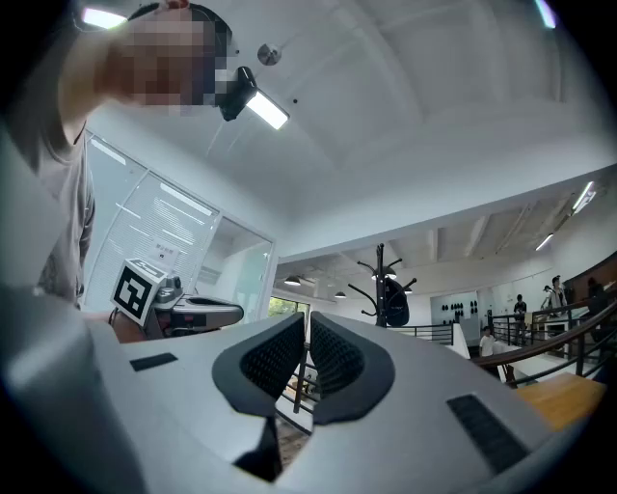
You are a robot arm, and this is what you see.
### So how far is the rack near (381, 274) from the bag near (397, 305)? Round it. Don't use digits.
nineteen centimetres

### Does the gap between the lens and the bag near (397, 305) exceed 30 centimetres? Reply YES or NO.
YES

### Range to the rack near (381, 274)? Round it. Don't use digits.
seventy-three centimetres

